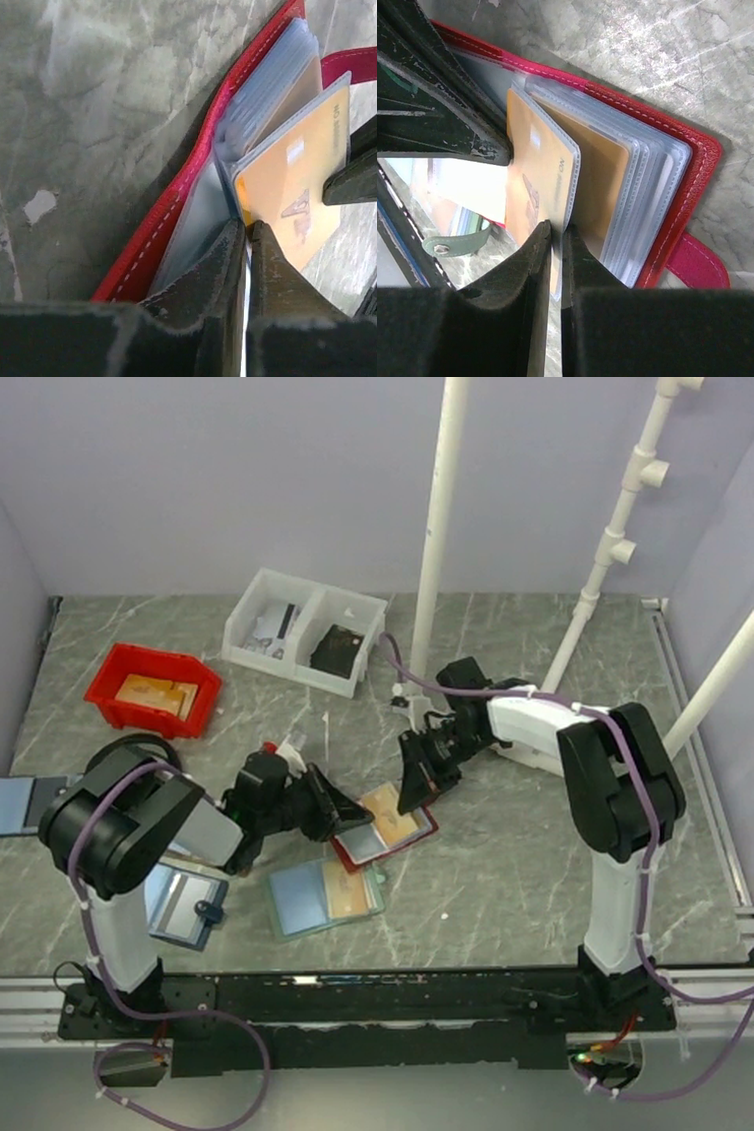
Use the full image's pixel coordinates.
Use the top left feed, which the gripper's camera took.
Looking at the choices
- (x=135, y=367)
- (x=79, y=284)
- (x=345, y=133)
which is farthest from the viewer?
(x=345, y=133)

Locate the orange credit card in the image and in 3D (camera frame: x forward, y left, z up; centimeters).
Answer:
(293, 180), at (15.1, -3.7, 0.3)

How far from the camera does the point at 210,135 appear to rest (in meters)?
0.136

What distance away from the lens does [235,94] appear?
143mm

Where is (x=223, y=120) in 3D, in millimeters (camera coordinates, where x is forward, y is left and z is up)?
(137, -11, 21)

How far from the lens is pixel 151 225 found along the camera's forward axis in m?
0.124

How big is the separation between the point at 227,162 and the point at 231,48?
0.128 ft

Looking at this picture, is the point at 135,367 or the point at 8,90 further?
the point at 8,90

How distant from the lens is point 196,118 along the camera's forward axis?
0.137 metres

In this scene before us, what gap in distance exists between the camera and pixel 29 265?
0.103 meters

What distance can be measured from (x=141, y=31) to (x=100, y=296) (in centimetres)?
6.7

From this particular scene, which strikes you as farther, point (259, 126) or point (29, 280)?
point (259, 126)

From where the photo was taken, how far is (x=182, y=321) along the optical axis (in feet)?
0.232

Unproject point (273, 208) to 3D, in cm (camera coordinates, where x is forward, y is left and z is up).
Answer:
(15.0, -3.0, -0.7)

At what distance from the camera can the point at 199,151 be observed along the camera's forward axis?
0.435 ft

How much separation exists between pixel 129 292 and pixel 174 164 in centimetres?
3.9

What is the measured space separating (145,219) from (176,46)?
4.8 centimetres

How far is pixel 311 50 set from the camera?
5.89 inches
